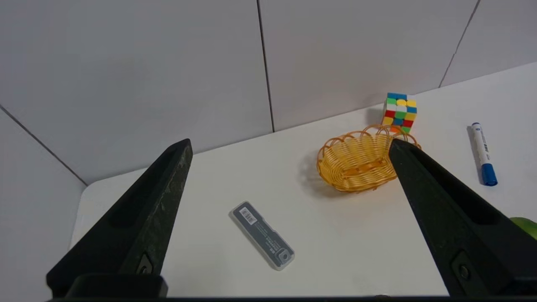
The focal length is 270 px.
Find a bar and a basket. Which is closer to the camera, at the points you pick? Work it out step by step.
Bar: at (261, 235), depth ≈ 42.4 cm
Basket: at (356, 161), depth ≈ 47.6 cm
Depths: 42.4 < 47.6
Answer: bar
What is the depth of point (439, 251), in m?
0.088
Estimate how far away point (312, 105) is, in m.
0.561
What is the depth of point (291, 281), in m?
0.391
